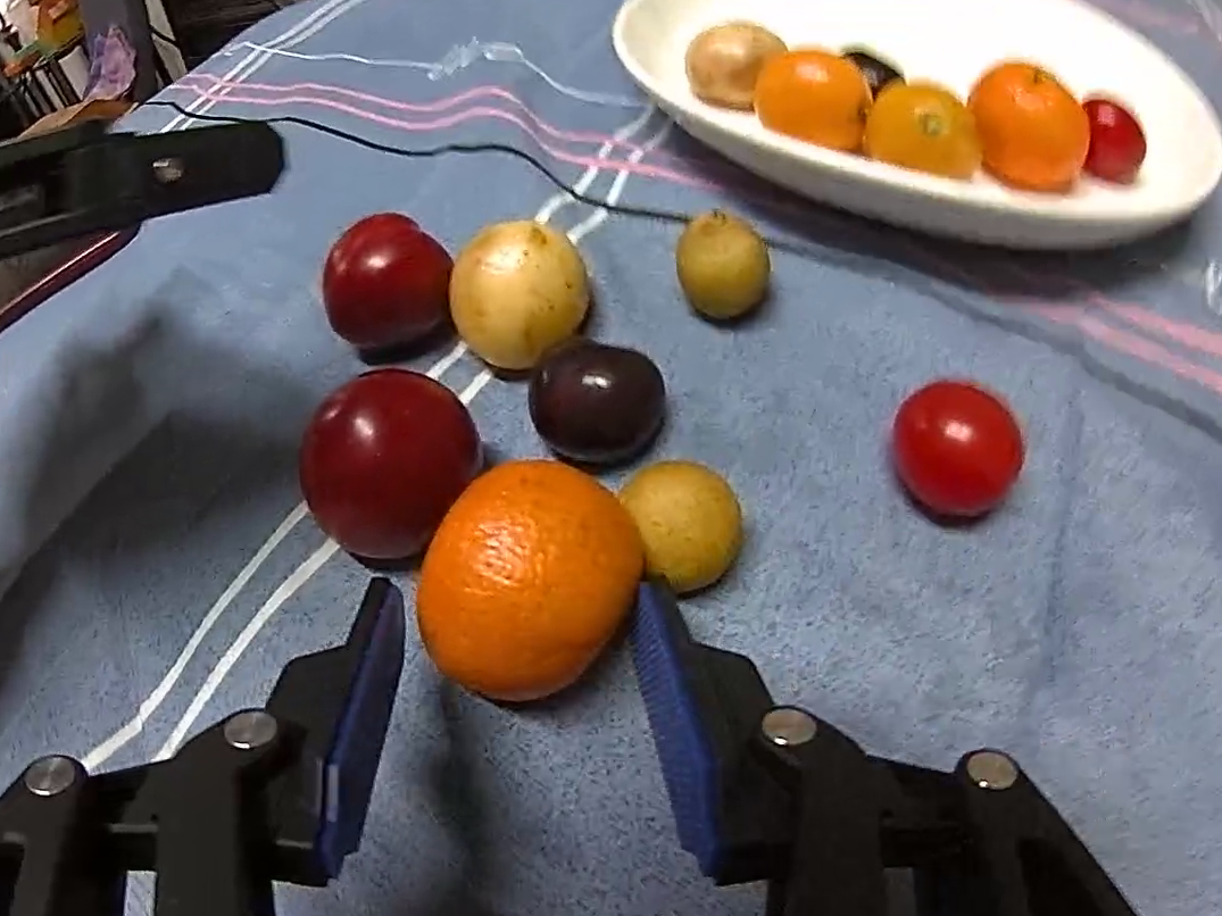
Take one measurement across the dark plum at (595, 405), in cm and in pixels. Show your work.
Real size ≈ 3.1 cm
Edge pixels: (528, 391), (665, 420)
Size in the image = √((665 - 528)² + (420 - 391)²) = 140 px
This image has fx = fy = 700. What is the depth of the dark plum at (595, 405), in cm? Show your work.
Distance from the camera = focal length × real size / size in the image = 700 × 3.1 / 140 = 15.5 cm
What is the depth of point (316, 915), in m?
0.107
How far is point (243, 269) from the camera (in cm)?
25.0
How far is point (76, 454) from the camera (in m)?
0.207
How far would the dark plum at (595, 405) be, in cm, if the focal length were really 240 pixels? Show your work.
Distance from the camera = focal length × real size / size in the image = 240 × 3.1 / 140 = 5.3 cm
